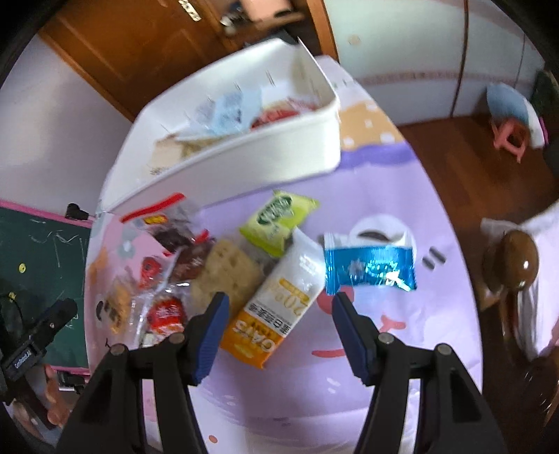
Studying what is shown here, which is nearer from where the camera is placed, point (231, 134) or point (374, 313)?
point (374, 313)

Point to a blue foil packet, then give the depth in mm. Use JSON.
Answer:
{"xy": [370, 269], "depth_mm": 153}

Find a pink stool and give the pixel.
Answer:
[514, 136]

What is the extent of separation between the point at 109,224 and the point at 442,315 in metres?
0.560

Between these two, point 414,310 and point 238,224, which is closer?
point 414,310

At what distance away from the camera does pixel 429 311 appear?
0.144m

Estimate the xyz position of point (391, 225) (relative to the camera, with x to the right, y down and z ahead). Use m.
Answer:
(0.103, -0.014, 0.179)

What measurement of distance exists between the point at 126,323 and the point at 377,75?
110.8 centimetres

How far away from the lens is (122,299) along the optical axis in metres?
0.207

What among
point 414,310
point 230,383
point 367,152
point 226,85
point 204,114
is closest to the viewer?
point 414,310

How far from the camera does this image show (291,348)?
174 millimetres

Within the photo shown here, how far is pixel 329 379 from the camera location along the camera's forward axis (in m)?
0.154

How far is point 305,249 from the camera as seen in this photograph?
17.3cm

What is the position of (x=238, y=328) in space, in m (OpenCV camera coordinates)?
(-0.034, 0.071, 0.162)

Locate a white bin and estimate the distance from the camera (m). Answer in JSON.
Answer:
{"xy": [266, 154], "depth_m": 0.175}

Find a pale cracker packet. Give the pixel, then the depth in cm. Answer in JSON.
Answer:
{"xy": [227, 272], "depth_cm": 18.3}

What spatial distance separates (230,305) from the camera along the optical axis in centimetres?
17.6

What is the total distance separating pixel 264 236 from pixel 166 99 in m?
0.347

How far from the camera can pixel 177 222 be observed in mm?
209

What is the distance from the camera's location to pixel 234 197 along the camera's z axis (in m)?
0.244

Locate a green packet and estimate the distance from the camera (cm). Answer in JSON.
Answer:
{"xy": [280, 220], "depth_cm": 18.7}
